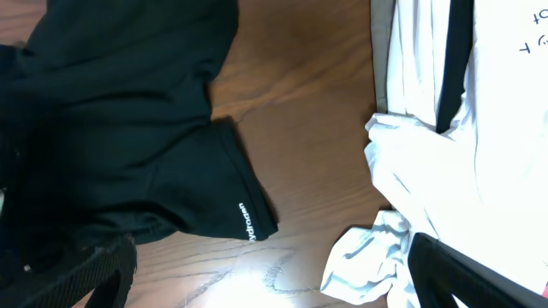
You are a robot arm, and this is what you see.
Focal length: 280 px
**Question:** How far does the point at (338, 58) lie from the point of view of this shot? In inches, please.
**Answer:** Approx. 13.7 inches.

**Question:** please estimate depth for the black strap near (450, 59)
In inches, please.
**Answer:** Approx. 12.3 inches.

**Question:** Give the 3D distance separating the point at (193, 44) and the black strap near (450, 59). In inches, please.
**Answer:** Approx. 12.1 inches.

